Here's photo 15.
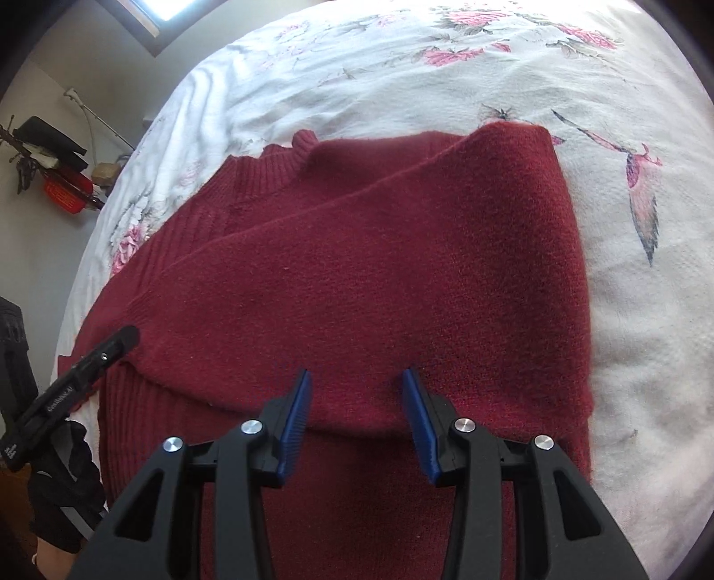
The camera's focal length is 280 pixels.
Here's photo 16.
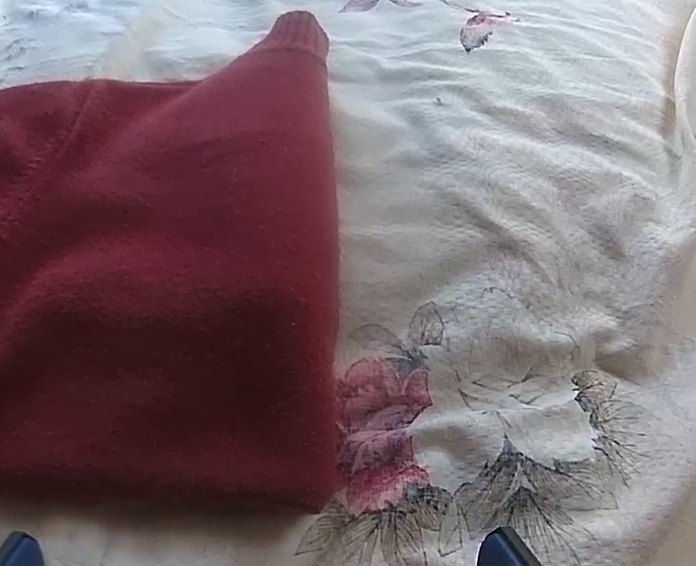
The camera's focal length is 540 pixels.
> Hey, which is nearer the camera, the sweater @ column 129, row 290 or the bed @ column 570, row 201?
The sweater.
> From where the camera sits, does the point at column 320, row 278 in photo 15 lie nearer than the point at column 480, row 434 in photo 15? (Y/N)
N.
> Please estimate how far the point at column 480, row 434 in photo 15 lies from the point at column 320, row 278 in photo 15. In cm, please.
12.0 centimetres.
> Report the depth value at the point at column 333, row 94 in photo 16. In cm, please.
42.6 centimetres.
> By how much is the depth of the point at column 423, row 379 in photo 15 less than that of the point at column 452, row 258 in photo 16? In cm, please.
21.1 centimetres.
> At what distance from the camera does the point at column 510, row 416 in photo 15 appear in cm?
9.3 centimetres.
